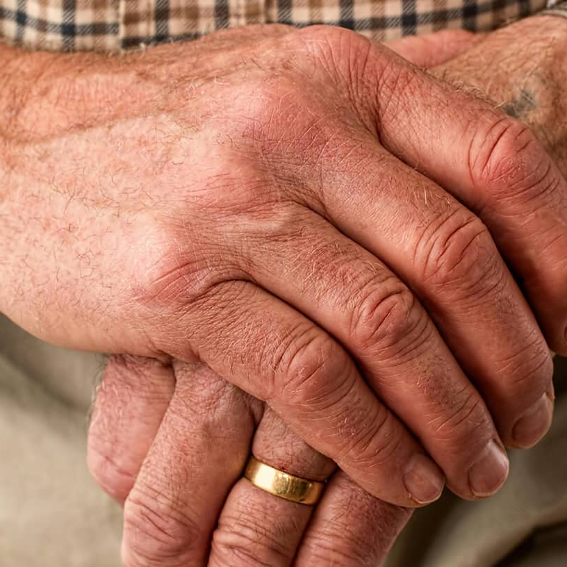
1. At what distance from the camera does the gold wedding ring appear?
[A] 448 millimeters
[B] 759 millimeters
A
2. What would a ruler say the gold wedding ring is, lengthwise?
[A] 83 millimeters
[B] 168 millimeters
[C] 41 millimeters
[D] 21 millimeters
D
